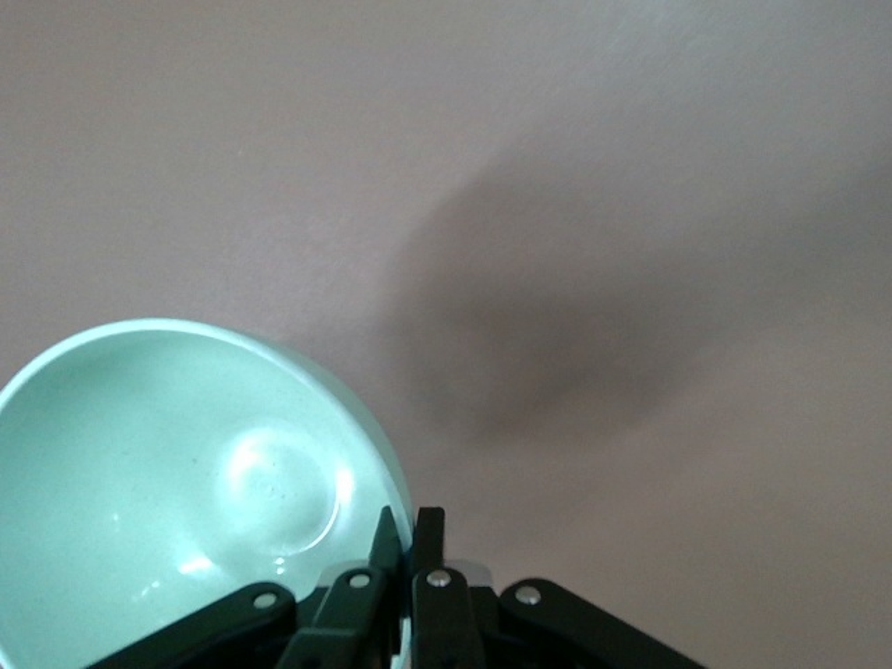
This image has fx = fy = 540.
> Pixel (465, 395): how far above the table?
Around 0.0 inches.
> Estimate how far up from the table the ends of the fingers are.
Around 4.6 inches.
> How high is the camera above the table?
Around 9.8 inches.
